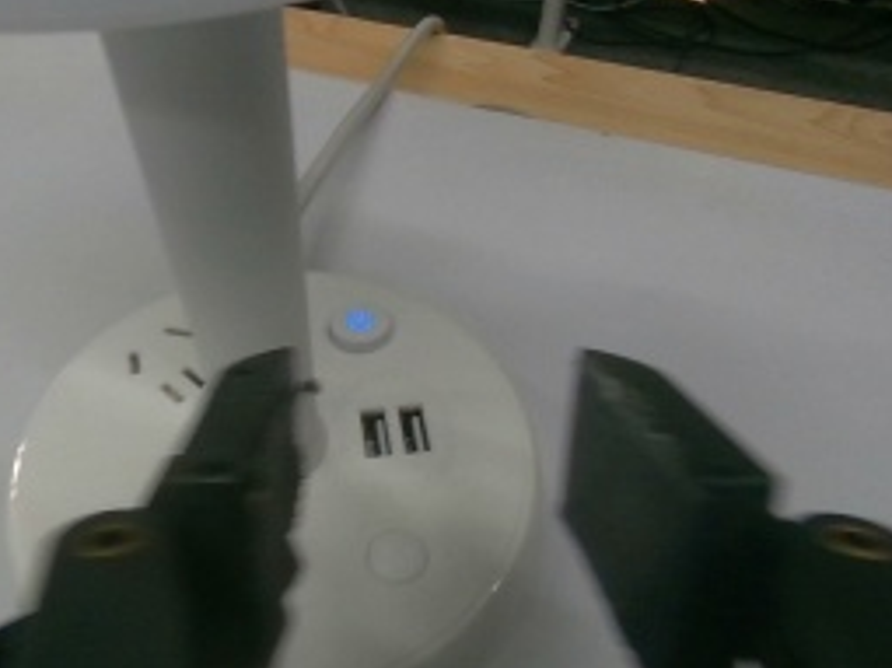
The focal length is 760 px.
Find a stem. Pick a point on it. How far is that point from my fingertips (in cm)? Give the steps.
Where the fingertips would meet: pixel (419, 418), depth ≈ 11.2 cm
Stem: pixel (204, 201), depth ≈ 10.7 cm
Ahead = object depth - fingertip depth = 10.7 - 11.2 = -0.5 cm
Right of the fingertips ≈ -3.1 cm
Down from the fingertips ≈ -3.1 cm
Straight-line distance = √(ahead² + right² + down²) = √((-0.5)² + (-3.1)² + (-3.1)²) = 4.4 cm
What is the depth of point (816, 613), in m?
0.062
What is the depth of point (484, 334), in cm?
23.1
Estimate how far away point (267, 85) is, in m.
0.099
